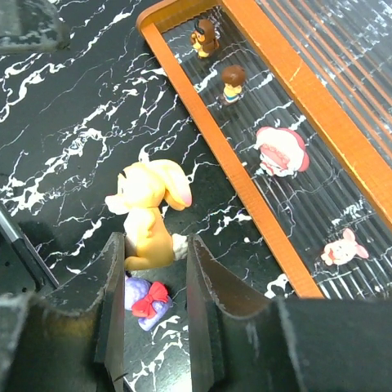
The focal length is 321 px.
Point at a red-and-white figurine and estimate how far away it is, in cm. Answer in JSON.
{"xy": [279, 151], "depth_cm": 30.2}
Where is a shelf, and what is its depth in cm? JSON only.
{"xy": [240, 180], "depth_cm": 35.0}
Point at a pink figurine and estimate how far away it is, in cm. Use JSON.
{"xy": [341, 247], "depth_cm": 28.1}
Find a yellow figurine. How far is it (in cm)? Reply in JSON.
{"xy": [146, 211], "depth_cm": 13.5}
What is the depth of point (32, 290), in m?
0.366
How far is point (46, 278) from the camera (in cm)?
37.5
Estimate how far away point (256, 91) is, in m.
0.404
